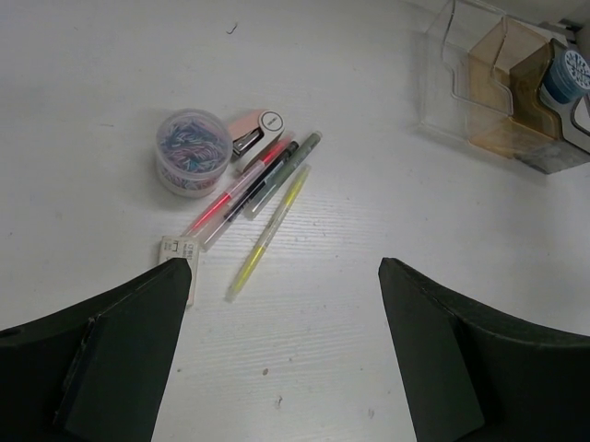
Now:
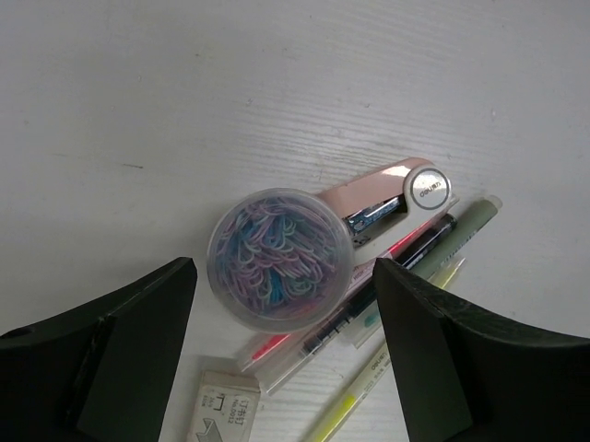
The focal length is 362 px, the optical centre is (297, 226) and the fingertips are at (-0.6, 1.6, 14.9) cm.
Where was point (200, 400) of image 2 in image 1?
[163, 245]
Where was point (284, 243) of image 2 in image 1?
[197, 139]
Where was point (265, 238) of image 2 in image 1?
[186, 136]
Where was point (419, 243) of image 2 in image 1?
[280, 156]
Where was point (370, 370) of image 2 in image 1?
[267, 229]
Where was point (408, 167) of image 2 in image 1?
[259, 111]
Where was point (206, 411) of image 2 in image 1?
[168, 252]
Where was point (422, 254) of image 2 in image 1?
[282, 161]
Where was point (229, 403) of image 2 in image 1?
[181, 246]
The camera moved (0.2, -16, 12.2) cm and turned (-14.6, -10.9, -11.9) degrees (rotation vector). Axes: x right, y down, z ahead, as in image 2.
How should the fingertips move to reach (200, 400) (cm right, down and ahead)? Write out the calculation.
In image 1: (163, 245)
Lens distortion: small
Corrected for the turn = (163, 245) rotated by (14.6, 10.9, 11.9) degrees = (243, 133)
Disparity in y = 133 - 400 = -267 px
Pixels from centre = 133 - 226 = -93 px
Depth = (focal length * move down - pixels from centre * move ahead) / disparity = (362 * (-16) - (-93) * 12.2) / (-267) = (-5792 - (-1134.6)) / (-267) = -4657.4 / (-267) = 17.4 cm
Right of the camera = (x - centre x) * depth / focal length = (200 - 297) * 17.4 / 362 = -4.7 cm
Down from the camera = (y - centre y) * depth / focal length = (400 - 226) * 17.4 / 362 = 8.4 cm
Offset = (right, down, depth) - fingertips = (-4.7, 8.4, 17.4) - (-0.6, 1.6, 14.9) = (-4.1, 6.8, 2.5) cm
Between the fingers? no
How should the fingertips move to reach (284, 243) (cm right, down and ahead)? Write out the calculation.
In image 1: (197, 139)
Lens distortion: small
Corrected for the turn = (197, 139) rotated by (14.6, 10.9, 11.9) degrees = (293, 24)
Disparity in y = 24 - 243 = -219 px
Pixels from centre = 24 - 226 = -202 px
Depth = (focal length * move down - pixels from centre * move ahead) / disparity = (362 * (-16) - (-202) * 12.2) / (-219) = (-5792 - (-2464.4)) / (-219) = -3327.6 / (-219) = 15.2 cm
Right of the camera = (x - centre x) * depth / focal length = (284 - 297) * 15.2 / 362 = -0.5 cm
Down from the camera = (y - centre y) * depth / focal length = (243 - 226) * 15.2 / 362 = 0.7 cm
Offset = (right, down, depth) - fingertips = (-0.5, 0.7, 15.2) - (-0.6, 1.6, 14.9) = (0.1, -0.9, 0.3) cm
Between the fingers? maybe
